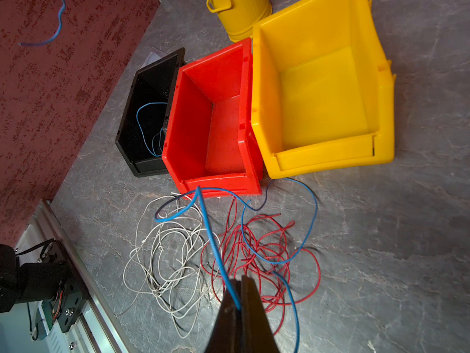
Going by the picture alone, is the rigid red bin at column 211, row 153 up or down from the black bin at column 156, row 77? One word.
down
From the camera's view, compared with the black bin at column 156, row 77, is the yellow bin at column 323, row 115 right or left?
right
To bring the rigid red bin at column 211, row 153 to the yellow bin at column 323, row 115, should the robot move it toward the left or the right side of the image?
right
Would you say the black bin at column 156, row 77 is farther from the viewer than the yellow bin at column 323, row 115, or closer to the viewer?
farther
